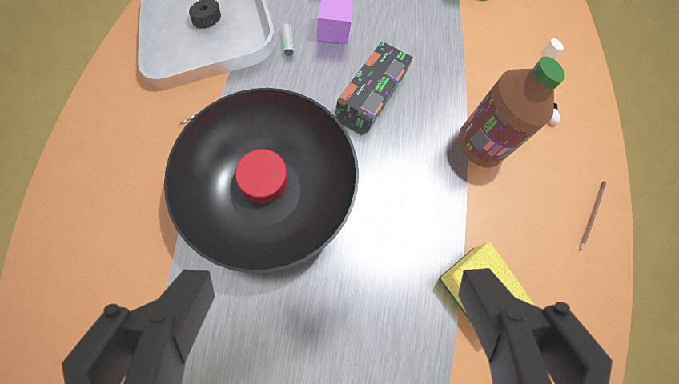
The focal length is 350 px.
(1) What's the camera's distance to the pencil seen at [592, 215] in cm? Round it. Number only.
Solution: 40
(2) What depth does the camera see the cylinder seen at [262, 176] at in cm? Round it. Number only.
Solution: 36
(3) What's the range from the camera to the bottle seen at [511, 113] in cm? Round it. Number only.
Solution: 31
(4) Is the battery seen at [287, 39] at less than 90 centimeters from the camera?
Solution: yes
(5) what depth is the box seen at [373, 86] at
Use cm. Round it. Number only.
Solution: 40
